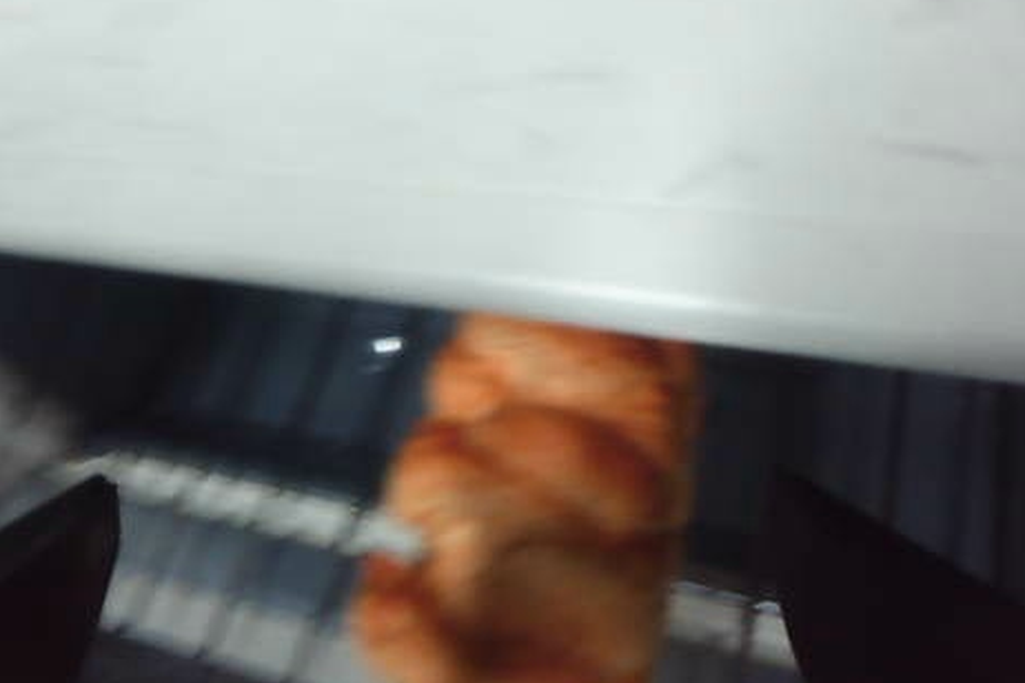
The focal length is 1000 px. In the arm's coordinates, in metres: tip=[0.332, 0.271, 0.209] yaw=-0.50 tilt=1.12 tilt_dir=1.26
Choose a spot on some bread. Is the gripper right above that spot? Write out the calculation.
Bread: pixel (535, 515)
Spot straight below the gripper: (579, 670)
Gap right in the picture ≈ -0.002 m
Gap up in the picture ≈ 0.023 m
Picture right, in the arm's axes = (cos(yaw), sin(yaw)) = (cos(-0.50), sin(-0.50)) = (0.878, -0.479)
Picture up, in the arm's axes = (-sin(yaw), cos(yaw)) = (0.479, 0.878)
Move = gap right × picture right + gap up × picture up = -0.002 × (0.878, -0.479) + 0.023 × (0.479, 0.878) = (0.009, 0.021) m
New position = tip + move = (0.332, 0.271) + (0.009, 0.021) = (0.341, 0.292) m
Distance to move = √(0.009² + 0.021²) = 0.023 m
Lined up (within 0.02 m)? 0.023 ≥ 0.02, so no
